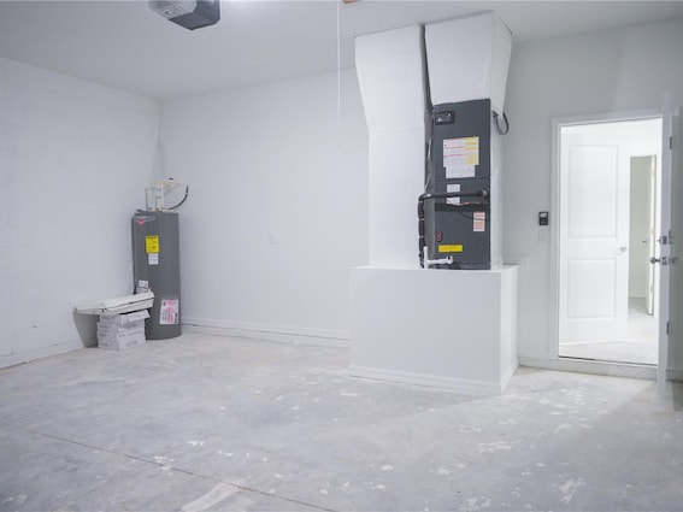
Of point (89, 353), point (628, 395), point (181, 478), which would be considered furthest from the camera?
point (89, 353)

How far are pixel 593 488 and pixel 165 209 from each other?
5.39 m

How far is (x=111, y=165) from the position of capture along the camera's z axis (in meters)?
5.62

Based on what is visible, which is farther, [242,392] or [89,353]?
[89,353]

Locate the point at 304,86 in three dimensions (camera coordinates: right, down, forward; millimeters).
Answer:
(-402, -1829, 5333)

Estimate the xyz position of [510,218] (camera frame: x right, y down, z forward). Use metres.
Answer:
(1.50, -0.33, 4.41)

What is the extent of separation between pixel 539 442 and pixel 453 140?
221cm

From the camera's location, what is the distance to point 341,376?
4.12 meters

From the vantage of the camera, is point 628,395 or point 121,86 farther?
point 121,86

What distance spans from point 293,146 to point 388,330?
2471mm

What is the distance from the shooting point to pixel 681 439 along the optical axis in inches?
112

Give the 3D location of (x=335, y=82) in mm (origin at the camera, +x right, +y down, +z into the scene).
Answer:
(-63, -1805, 5156)

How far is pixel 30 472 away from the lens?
99.7 inches

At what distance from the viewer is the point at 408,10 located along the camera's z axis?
3702mm

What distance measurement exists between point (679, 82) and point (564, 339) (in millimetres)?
2492

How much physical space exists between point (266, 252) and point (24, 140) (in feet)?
8.56

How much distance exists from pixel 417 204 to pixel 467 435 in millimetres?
1847

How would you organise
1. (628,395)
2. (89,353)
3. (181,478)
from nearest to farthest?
(181,478), (628,395), (89,353)

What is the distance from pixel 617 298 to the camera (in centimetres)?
512

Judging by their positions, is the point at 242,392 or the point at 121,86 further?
the point at 121,86

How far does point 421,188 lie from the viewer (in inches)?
158

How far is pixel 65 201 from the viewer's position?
5.15 meters

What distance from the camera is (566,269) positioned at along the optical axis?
16.5 ft
